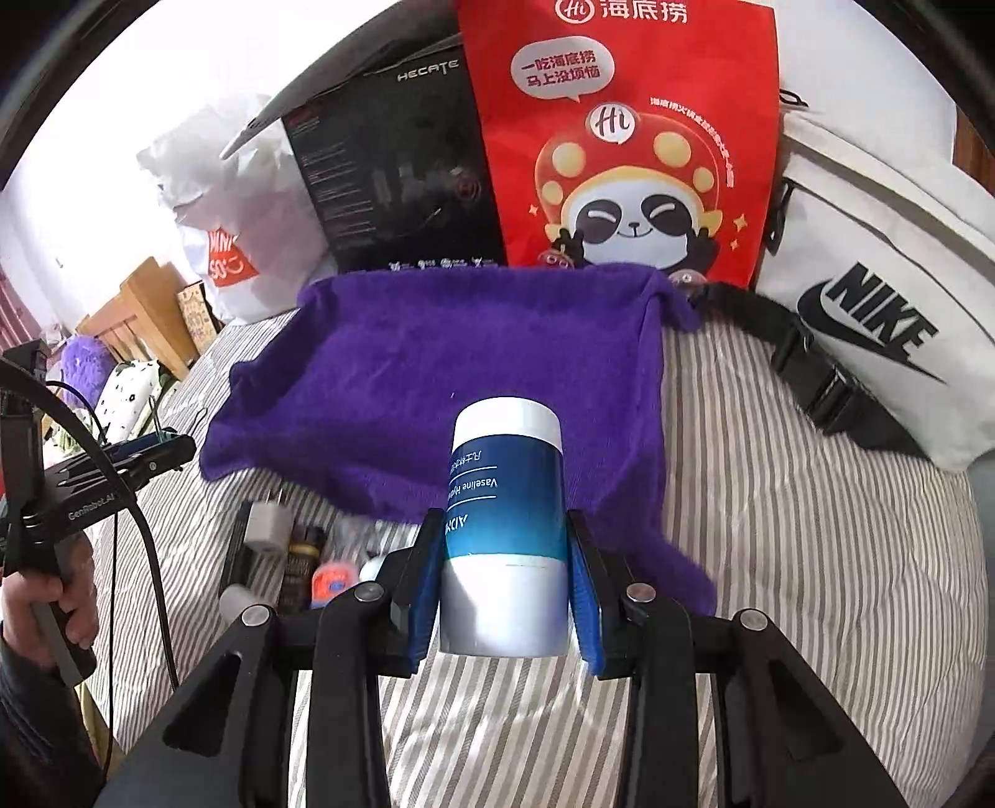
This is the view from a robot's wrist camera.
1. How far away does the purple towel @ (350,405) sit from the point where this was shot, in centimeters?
28.3 centimeters
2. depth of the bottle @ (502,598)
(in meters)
0.084 meters
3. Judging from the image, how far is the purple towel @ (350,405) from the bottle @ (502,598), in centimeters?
23.9 centimeters
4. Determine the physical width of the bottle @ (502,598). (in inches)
1.3 inches
